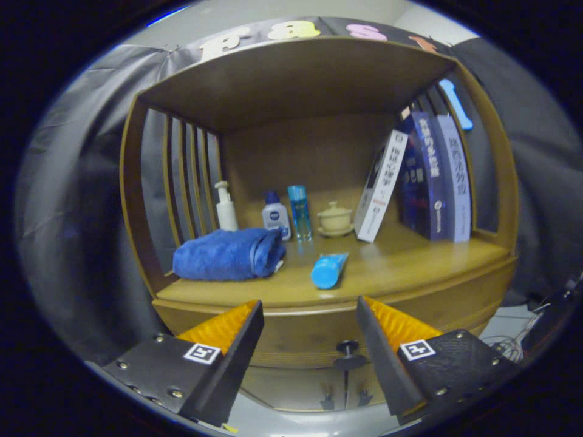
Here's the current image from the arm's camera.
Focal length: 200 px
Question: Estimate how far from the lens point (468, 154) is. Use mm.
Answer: about 222 mm

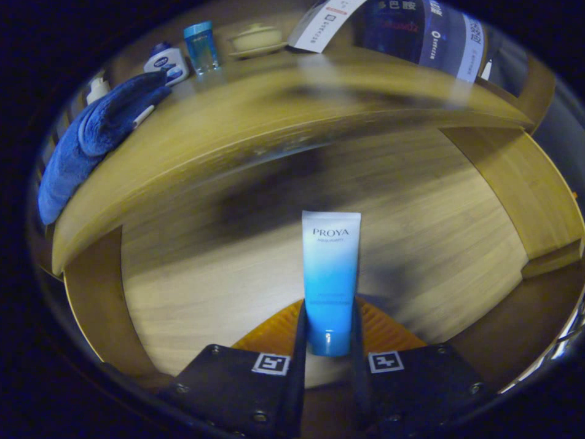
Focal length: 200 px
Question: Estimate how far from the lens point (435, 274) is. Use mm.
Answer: about 133 mm

